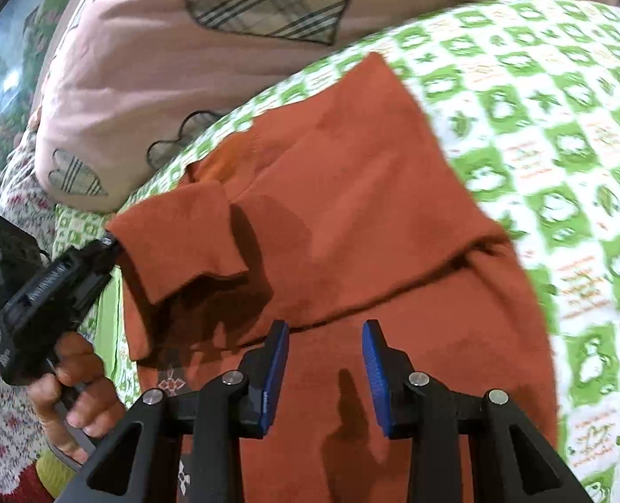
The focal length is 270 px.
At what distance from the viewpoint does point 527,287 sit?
0.110 meters

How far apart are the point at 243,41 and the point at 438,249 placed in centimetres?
33.5

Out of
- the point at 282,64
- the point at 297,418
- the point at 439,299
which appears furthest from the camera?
the point at 282,64

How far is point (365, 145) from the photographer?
20.3 cm

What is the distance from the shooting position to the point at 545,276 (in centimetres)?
11.0

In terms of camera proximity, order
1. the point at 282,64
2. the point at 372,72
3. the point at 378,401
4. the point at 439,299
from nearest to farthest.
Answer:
the point at 378,401
the point at 439,299
the point at 372,72
the point at 282,64

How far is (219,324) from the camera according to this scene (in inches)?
9.78

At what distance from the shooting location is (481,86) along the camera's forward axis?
0.157m

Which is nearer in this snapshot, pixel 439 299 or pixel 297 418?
pixel 439 299

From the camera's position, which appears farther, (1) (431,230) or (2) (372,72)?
(2) (372,72)

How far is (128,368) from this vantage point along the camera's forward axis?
1.235 ft

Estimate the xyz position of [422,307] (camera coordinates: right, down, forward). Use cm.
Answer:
(6.6, 3.3, 14.8)

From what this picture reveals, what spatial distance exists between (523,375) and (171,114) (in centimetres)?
50.4

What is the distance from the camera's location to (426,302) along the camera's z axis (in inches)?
5.82

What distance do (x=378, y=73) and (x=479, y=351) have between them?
0.765 feet

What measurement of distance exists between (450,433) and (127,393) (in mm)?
519

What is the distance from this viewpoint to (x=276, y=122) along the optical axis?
271 mm

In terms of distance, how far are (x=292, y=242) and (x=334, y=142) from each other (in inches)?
3.77

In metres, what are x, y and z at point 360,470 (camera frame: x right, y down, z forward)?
(0.031, 0.143, 0.132)

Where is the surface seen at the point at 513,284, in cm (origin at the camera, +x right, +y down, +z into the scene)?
(10.8, 1.7, 11.5)

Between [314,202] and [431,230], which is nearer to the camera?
[431,230]

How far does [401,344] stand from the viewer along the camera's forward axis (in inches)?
5.88

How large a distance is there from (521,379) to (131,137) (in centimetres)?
57.8
